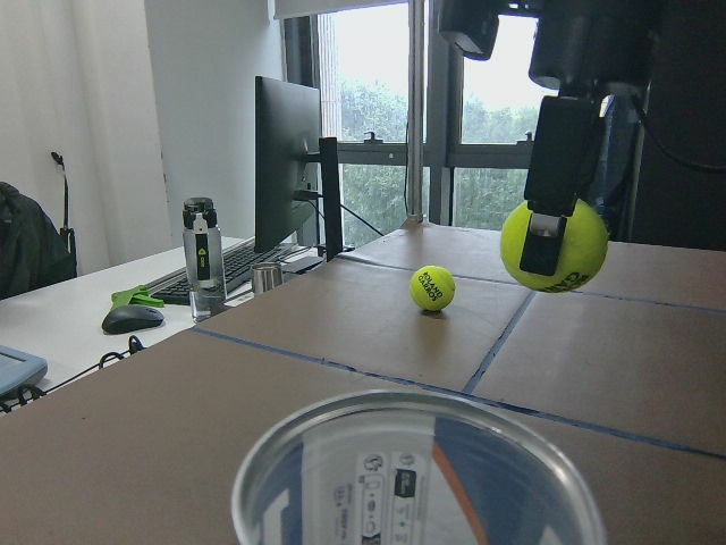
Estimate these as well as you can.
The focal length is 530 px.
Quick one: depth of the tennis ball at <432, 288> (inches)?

~30.0 inches

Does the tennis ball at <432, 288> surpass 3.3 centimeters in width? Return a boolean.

true

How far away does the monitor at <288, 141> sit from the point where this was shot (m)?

~1.084 meters

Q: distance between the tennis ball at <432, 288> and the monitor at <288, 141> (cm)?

~50.5 centimeters

